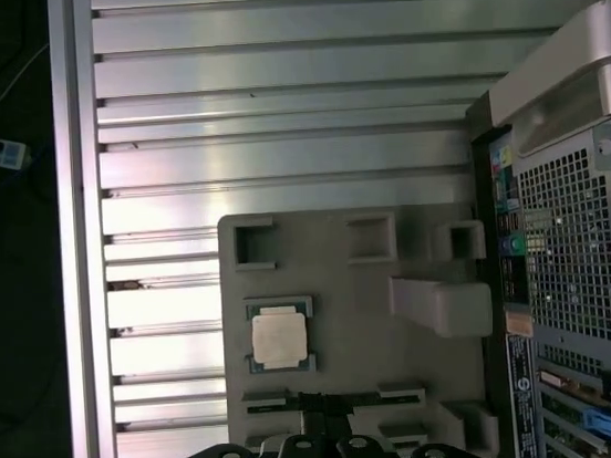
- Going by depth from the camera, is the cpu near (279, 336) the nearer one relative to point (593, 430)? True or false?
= False
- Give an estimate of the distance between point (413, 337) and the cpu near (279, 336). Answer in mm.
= 113
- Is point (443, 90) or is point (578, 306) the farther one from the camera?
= point (443, 90)
